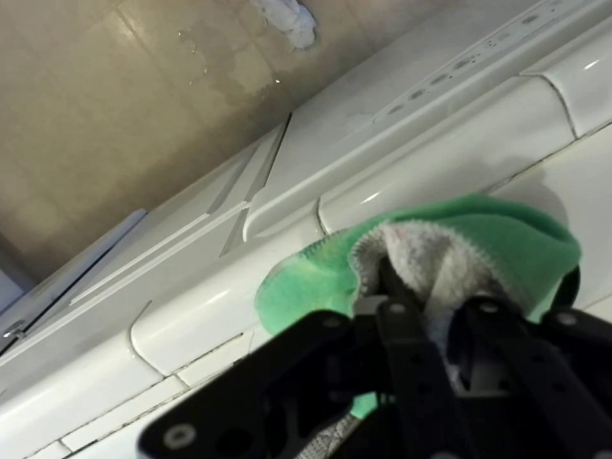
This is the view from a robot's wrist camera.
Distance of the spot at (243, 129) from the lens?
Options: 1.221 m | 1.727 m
1.221 m
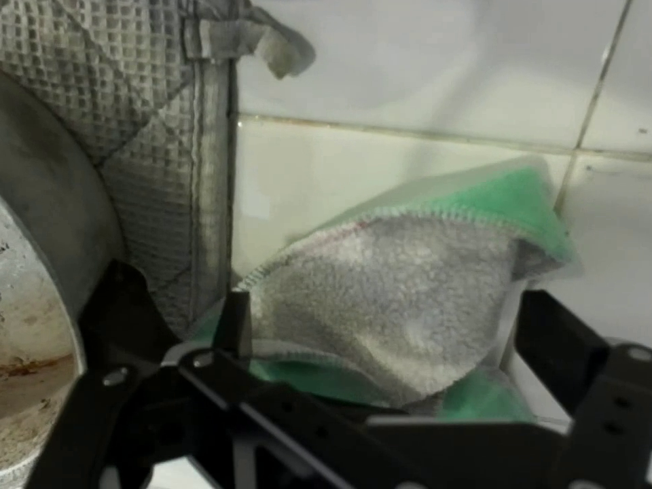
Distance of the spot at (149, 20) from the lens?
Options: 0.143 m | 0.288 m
0.143 m
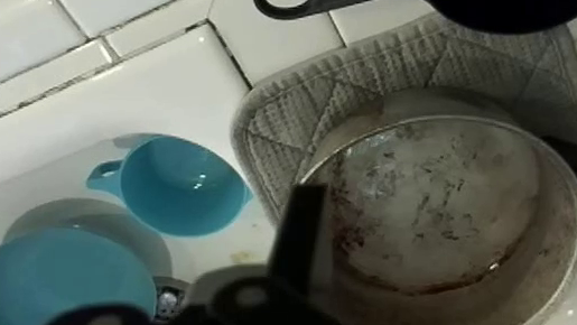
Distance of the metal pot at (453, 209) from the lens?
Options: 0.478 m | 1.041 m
0.478 m
